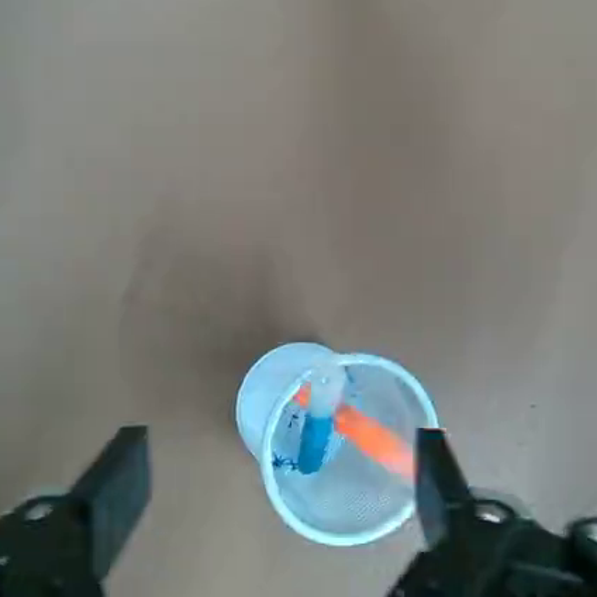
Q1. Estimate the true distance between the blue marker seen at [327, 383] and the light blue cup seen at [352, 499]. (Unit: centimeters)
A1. 6.2 cm

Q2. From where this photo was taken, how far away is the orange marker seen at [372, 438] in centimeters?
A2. 29.5 cm

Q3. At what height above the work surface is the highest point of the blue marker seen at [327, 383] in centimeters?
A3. 6.8 cm

